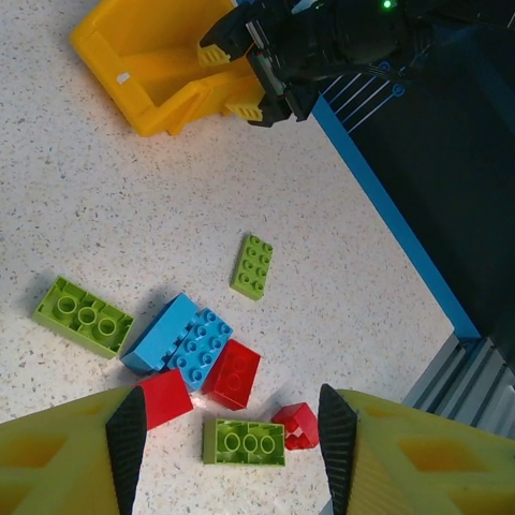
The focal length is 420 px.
Would telling the robot to swing its gripper rightward in the camera frame send it toward it or away from it, with respect to the small red brick at column 297, row 426? toward it
As the wrist camera sees it, which direction, left or right, brings the gripper toward contact with the small red brick at column 297, row 426? right
